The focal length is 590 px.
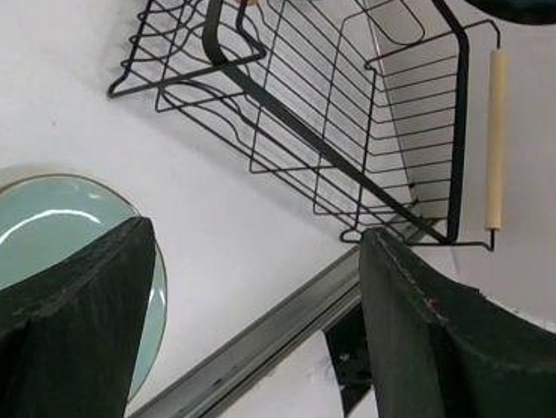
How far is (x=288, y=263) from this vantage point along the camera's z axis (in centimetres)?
69.9

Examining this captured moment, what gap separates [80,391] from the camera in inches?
3.90

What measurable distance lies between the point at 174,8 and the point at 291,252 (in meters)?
0.306

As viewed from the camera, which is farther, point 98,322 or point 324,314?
point 324,314

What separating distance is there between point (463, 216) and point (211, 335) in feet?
1.168

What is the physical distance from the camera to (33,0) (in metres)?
0.472

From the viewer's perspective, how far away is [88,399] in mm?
103

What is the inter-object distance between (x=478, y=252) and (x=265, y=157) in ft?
1.639

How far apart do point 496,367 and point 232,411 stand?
0.578 metres

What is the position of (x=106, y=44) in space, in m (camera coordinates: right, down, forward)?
(-0.155, -0.148, 0.524)

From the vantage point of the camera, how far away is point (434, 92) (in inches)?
33.51

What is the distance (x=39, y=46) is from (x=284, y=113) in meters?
0.207

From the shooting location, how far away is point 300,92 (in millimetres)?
737

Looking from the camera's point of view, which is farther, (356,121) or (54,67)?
(356,121)

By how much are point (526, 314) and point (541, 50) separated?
1.415 ft

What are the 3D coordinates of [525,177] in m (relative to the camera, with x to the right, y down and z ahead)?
(0.384, -0.050, 0.917)

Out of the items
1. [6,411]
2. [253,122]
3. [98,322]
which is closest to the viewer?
[6,411]

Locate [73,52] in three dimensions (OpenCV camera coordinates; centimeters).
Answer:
(-17.6, -13.4, 49.8)

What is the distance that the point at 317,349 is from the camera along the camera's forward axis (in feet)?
2.351

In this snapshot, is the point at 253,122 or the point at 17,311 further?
the point at 253,122

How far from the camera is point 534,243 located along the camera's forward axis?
941 mm

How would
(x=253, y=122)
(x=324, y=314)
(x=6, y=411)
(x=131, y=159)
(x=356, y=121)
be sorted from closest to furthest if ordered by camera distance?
(x=6, y=411)
(x=131, y=159)
(x=253, y=122)
(x=324, y=314)
(x=356, y=121)

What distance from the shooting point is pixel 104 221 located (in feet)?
1.618
